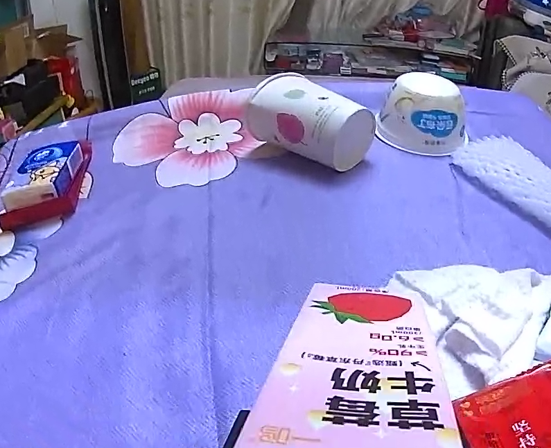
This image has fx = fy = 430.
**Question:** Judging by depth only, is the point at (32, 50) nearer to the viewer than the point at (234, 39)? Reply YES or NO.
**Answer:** YES

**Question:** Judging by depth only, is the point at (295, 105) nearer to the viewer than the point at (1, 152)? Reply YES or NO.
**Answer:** YES

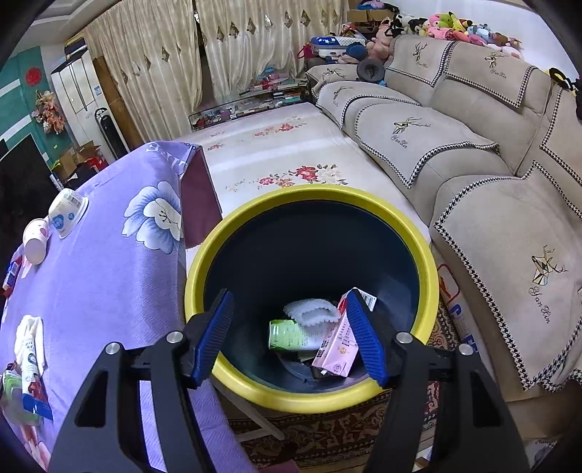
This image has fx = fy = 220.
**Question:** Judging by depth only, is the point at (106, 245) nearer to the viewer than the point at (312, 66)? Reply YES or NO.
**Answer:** YES

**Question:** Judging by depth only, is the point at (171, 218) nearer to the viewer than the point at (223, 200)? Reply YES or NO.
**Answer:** YES

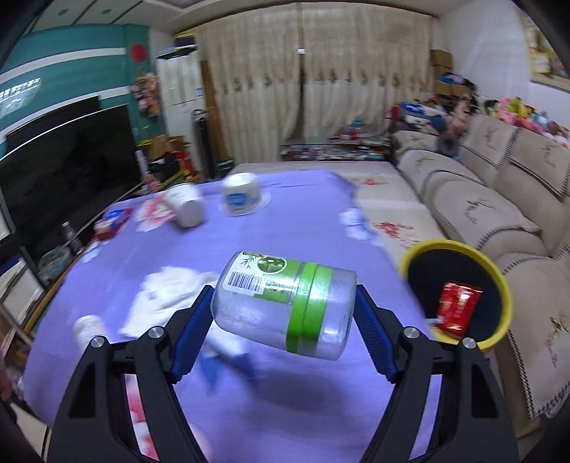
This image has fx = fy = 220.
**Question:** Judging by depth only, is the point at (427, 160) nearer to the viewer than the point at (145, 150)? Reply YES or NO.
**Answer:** YES

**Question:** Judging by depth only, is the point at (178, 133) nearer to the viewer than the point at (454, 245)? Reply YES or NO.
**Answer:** NO

